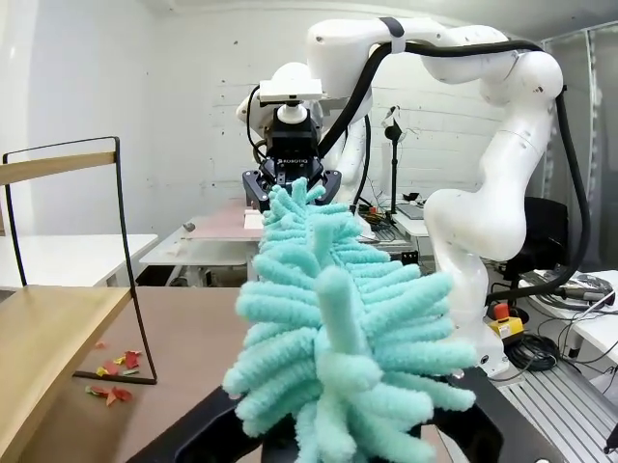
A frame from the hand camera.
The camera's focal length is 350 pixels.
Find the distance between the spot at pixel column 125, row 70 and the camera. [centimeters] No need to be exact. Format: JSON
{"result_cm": 223}
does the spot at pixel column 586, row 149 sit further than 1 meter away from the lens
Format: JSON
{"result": true}
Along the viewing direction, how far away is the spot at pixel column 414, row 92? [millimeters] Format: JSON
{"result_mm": 3117}
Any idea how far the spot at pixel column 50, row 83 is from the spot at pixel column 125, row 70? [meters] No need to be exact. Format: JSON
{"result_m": 1.01}
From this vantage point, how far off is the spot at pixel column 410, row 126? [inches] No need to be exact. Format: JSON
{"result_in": 127}
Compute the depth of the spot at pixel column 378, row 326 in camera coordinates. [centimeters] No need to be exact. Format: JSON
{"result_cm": 8}
